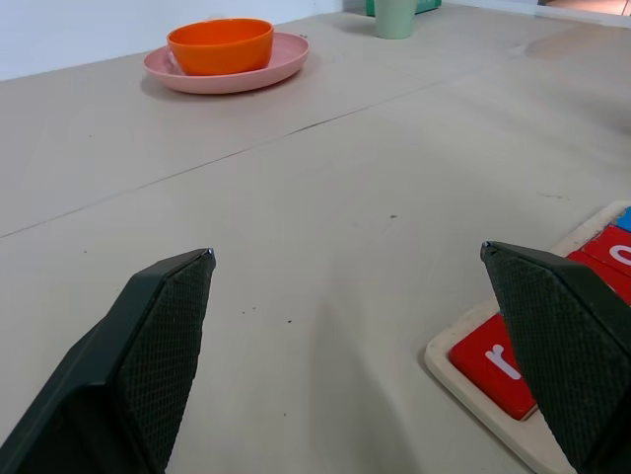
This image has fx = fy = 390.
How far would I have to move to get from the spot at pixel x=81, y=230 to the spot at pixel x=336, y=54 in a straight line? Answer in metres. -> 0.395
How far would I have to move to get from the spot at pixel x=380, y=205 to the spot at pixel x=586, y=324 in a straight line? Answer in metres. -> 0.178
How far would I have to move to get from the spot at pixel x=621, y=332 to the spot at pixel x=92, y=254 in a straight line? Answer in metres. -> 0.234
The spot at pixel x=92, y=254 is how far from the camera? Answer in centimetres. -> 21.7
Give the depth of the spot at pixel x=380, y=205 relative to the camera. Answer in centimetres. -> 23.9
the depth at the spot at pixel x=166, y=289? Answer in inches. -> 2.9
